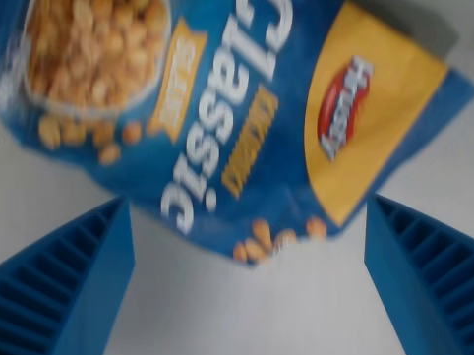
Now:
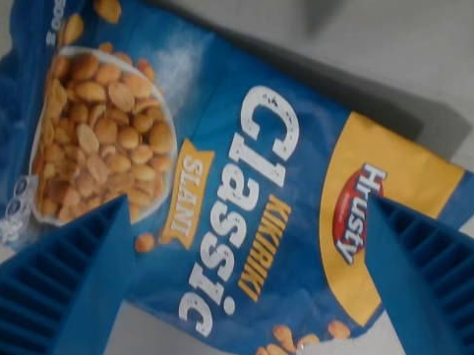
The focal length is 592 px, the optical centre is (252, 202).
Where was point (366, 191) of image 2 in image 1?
[353, 86]
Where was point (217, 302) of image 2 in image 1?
[199, 196]
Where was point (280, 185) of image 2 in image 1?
[270, 76]
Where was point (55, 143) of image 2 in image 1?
[50, 16]
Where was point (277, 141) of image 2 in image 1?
[271, 28]
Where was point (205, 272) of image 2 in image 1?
[189, 166]
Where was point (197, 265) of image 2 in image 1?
[182, 156]
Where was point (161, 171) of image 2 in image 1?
[154, 53]
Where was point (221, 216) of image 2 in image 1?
[210, 106]
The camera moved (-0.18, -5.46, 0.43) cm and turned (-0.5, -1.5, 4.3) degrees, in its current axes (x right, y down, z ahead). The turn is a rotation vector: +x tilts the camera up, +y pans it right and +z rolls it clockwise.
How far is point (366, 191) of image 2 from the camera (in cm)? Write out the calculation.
Match in image 1: (353, 86)
Lens distortion: small
With the camera's turn undone = (353, 86) rotated by (0.5, 1.5, -4.3) degrees = (360, 72)
Shift in y = 72 − 191 = -119 px
Pixels from centre = 72 − 202 = -130 px
Depth = (focal length × move down − pixels from centre × move ahead) ÷ shift = (592 × (-5.46) − (-130) × 0.43) ÷ (-119) = (-3232.32 − (-55.9)) ÷ (-119) = -3176.42 ÷ (-119) = 26.7 cm
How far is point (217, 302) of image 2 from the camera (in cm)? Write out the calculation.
Match in image 1: (199, 196)
Lens distortion: small
With the camera's turn undone = (199, 196) rotated by (0.5, 1.5, -4.3) degrees = (214, 194)
Shift in y = 194 − 302 = -108 px
Pixels from centre = 194 − 202 = -8 px
Depth = (focal length × move down − pixels from centre × move ahead) ÷ shift = (592 × (-5.46) − (-8) × 0.43) ÷ (-108) = (-3232.32 − (-3.44)) ÷ (-108) = -3228.88 ÷ (-108) = 29.9 cm
